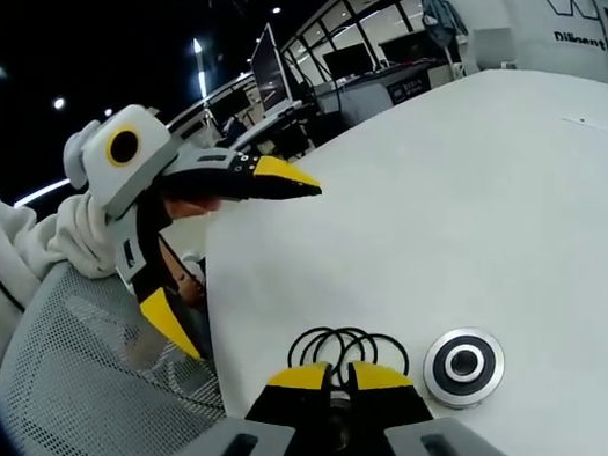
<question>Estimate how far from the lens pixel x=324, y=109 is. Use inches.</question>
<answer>95.0 in</answer>
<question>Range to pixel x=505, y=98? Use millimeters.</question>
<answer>334 mm</answer>
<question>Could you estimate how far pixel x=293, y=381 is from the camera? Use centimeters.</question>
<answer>7.8 cm</answer>
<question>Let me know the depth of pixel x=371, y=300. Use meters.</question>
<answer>0.166 m</answer>
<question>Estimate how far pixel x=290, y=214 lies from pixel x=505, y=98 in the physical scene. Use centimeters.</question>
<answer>51.0 cm</answer>
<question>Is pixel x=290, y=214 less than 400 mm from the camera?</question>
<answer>yes</answer>
